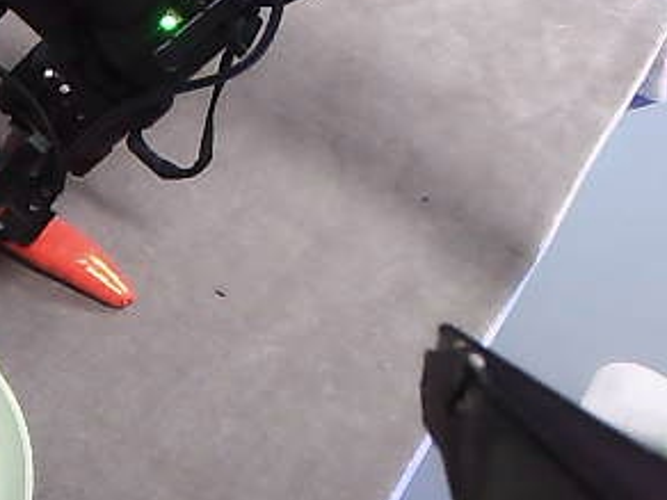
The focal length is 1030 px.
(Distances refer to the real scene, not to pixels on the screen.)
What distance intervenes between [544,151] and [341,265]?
0.602 ft

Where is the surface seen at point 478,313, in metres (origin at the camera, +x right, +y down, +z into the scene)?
(0.079, 0.034, 0.589)

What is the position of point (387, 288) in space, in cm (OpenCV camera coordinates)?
(2.9, 2.1, 58.6)

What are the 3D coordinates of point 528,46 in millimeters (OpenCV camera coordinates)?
(142, -149, 769)

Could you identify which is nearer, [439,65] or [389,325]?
[389,325]

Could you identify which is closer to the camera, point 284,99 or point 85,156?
point 85,156

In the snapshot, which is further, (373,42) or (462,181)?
(373,42)

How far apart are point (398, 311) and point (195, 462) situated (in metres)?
0.148

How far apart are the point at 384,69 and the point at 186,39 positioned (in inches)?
12.12

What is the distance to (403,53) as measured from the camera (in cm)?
73.0

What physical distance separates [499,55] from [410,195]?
0.568ft

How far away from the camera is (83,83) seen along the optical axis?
0.444 meters

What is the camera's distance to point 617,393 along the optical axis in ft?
1.882

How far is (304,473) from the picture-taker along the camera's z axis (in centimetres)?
49.9

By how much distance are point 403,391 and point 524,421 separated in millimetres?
440

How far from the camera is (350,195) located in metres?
0.627

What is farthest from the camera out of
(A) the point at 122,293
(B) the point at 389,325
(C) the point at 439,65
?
(C) the point at 439,65

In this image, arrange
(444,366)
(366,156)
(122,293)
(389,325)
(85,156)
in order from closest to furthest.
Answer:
(444,366) < (85,156) < (122,293) < (389,325) < (366,156)

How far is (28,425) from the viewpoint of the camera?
18.89 inches

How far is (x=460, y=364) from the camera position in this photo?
123mm

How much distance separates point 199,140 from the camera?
0.628m

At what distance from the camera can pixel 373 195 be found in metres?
0.632

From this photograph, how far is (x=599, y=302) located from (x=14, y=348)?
128.0 cm
